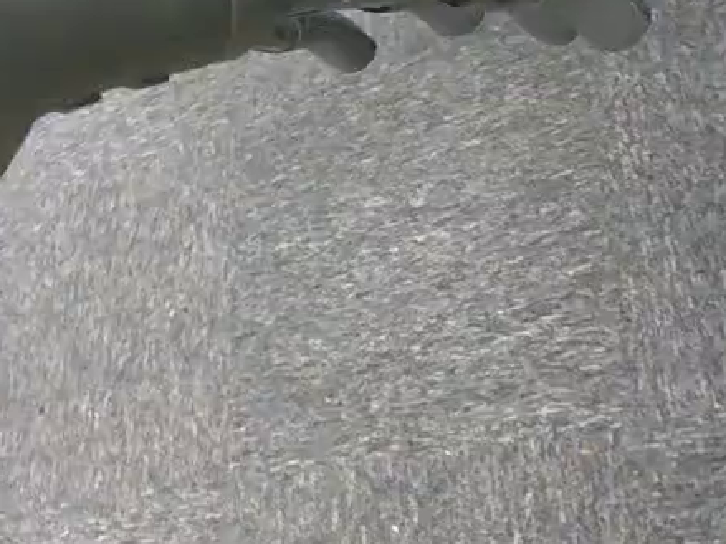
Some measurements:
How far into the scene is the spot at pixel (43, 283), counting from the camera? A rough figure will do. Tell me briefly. Maybe 117 centimetres.
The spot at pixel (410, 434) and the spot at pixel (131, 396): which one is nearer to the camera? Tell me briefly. Looks like the spot at pixel (410, 434).
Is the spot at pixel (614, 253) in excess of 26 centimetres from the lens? Yes
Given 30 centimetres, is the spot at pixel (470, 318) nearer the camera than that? No
